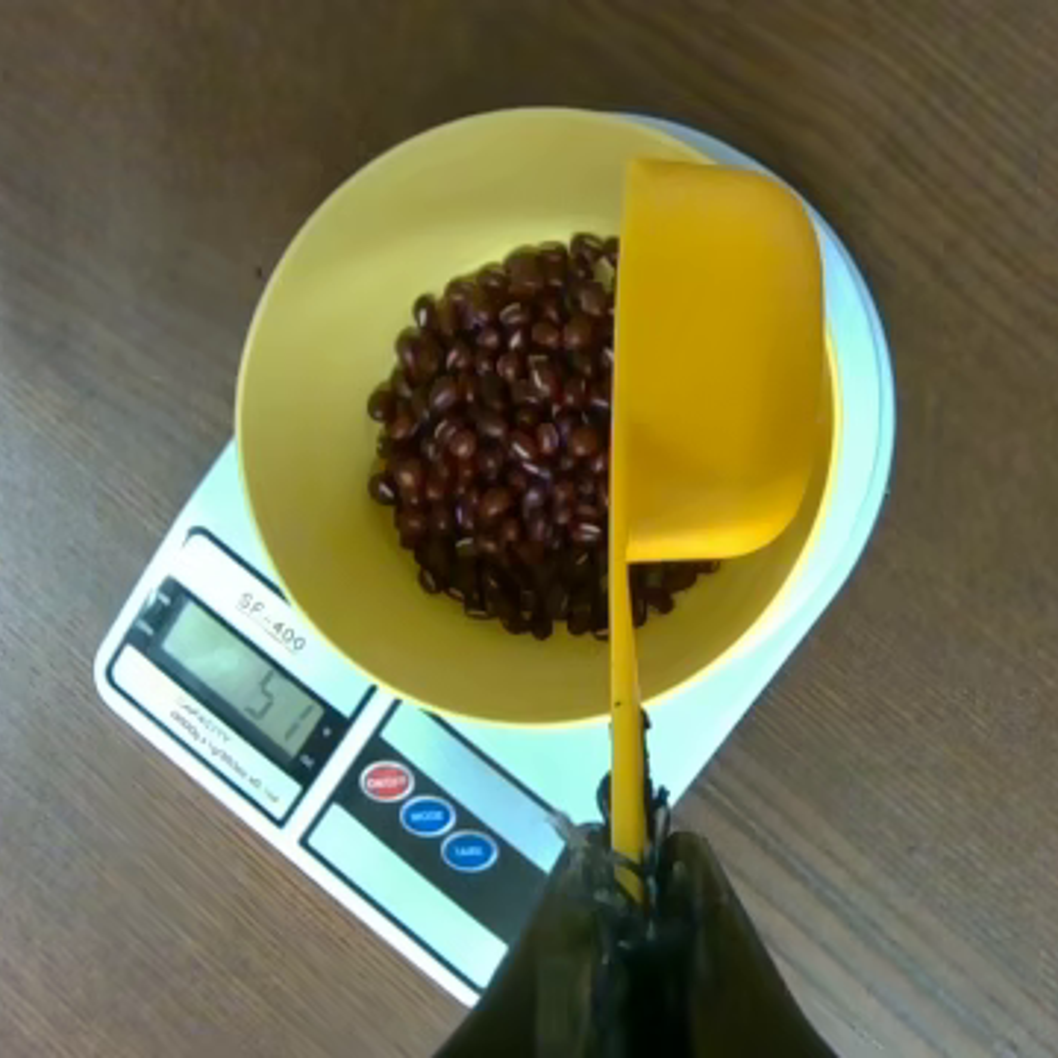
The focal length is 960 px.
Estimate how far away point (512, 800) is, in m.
0.248
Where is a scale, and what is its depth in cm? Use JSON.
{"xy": [404, 797], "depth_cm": 25.4}
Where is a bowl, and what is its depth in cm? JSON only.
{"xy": [501, 180], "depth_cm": 20.1}
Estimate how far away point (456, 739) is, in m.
0.249
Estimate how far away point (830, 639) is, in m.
0.259
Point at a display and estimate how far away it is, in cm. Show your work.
Pixel: (213, 656)
Endpoints: (173, 622), (307, 733)
Span in the image = √((307 − 173)² + (733 − 622)²) = 174 px
Physical span ≈ 4.9 cm
Depth = focal length × physical span / span in the image = 960 × 4.9 / 174 = 27.0 cm
